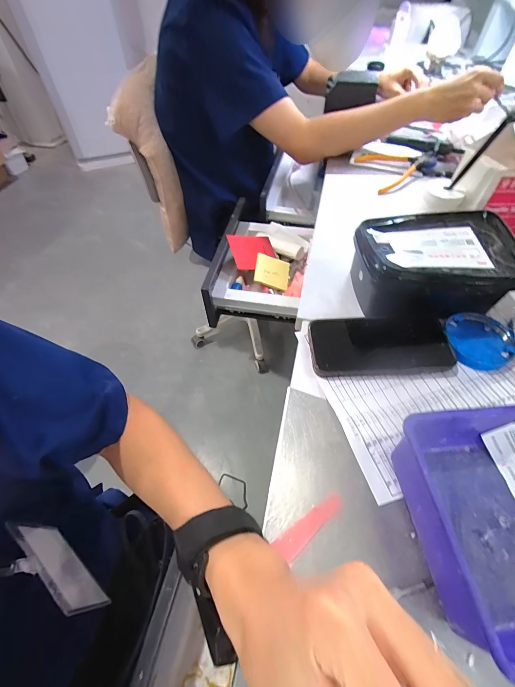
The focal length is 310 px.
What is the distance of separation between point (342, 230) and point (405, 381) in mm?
312

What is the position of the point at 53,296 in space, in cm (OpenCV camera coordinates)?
(-115.2, -26.1, 175.8)

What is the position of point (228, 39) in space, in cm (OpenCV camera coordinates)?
(-6.2, -65.2, 69.1)

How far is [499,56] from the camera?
37.07 inches

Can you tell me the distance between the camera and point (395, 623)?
0.401 feet

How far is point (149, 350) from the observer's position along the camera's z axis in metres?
1.485

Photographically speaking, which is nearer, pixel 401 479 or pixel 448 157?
pixel 401 479

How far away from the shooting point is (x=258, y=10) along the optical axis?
0.659 meters

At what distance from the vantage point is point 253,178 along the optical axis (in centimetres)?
85.5

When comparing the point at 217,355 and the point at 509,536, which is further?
the point at 217,355

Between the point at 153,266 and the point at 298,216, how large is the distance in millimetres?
1209

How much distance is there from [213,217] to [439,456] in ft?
2.737

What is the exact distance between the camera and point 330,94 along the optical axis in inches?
29.00

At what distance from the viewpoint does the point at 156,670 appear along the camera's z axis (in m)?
0.303

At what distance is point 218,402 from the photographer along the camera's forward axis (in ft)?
4.097

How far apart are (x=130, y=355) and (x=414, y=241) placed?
1.365 metres

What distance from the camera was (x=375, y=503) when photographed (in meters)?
0.264

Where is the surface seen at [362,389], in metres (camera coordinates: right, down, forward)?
(0.117, 0.052, 0.339)

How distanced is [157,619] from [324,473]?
219mm

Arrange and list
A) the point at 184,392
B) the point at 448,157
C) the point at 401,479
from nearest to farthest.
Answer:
the point at 401,479 < the point at 448,157 < the point at 184,392

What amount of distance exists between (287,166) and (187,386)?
0.893 metres

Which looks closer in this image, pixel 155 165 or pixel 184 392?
pixel 155 165

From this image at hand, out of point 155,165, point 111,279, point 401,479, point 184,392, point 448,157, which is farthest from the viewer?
point 111,279
